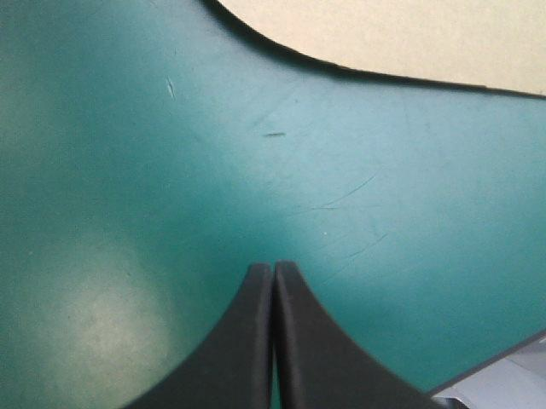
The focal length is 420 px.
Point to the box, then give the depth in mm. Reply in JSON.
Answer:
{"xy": [384, 33], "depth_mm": 192}

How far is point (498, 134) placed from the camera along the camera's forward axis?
0.189 meters

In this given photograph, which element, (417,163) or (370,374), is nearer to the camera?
(370,374)

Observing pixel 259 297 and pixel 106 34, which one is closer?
pixel 259 297

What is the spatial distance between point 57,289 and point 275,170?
107 mm

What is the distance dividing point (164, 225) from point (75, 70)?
0.081 meters

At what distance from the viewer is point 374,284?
0.605 ft

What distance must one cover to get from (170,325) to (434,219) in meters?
0.124

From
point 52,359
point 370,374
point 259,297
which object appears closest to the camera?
point 370,374

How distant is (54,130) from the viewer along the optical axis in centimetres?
18.9

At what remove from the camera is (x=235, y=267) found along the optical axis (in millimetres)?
185

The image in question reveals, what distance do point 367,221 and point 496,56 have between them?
9.4 cm

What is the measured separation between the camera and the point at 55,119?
0.190m

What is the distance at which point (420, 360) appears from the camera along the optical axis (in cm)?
18.2

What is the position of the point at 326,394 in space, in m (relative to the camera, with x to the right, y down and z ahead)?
(0.008, 0.030, 0.061)

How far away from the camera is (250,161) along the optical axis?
0.188 m

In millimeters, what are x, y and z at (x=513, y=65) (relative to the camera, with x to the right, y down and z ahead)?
(109, -53, 191)

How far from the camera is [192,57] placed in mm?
192
